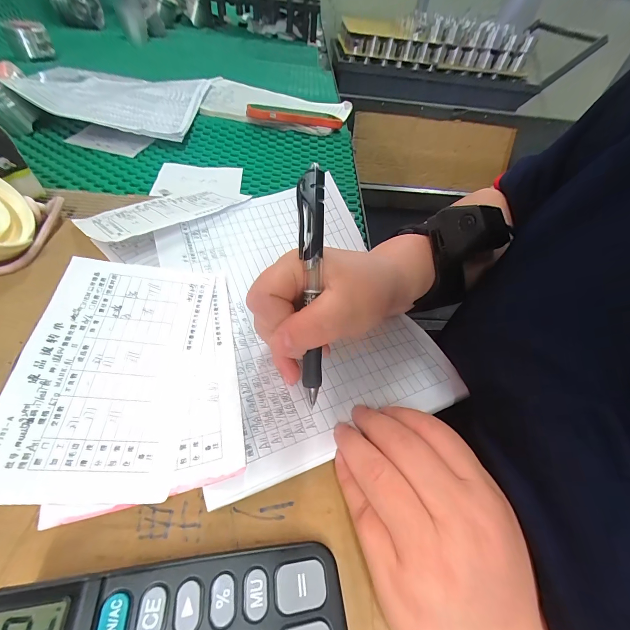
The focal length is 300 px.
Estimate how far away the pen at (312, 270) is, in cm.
17.6
